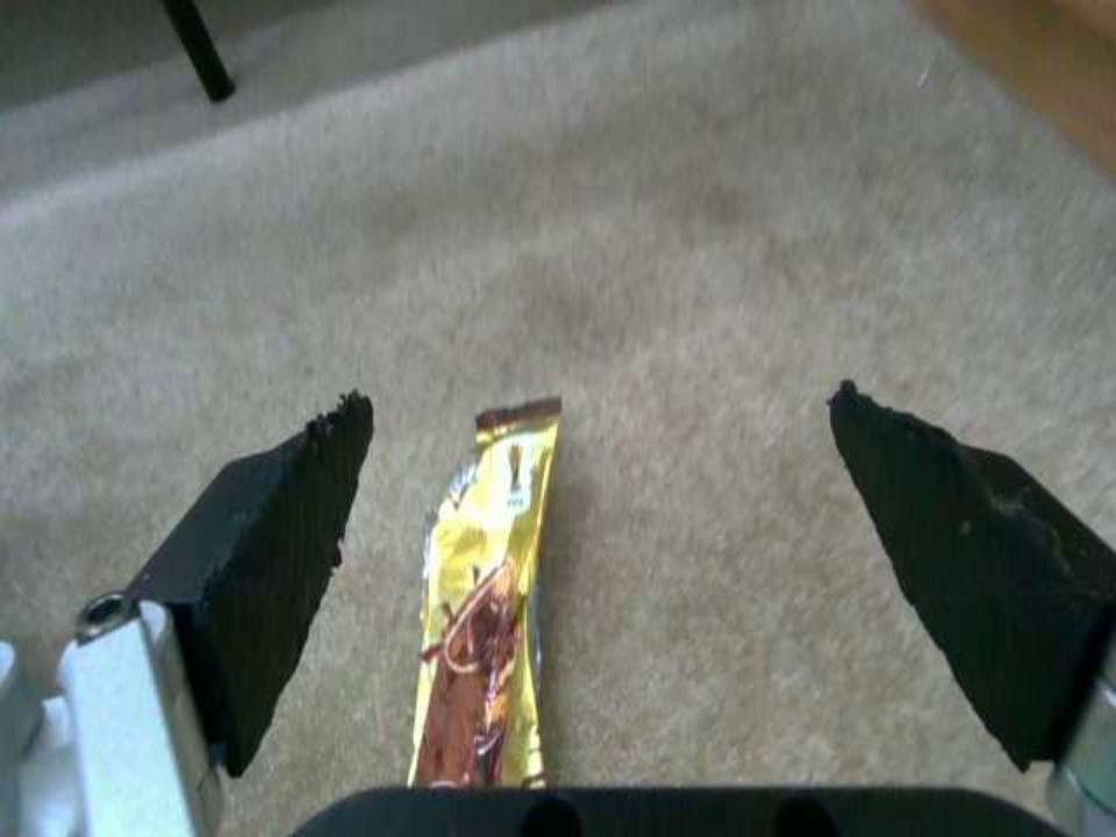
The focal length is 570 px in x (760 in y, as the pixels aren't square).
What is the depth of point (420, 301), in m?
0.382
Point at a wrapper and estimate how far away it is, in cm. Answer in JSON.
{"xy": [487, 605], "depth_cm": 25.2}
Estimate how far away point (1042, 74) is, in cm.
38.0
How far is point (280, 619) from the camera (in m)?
0.087
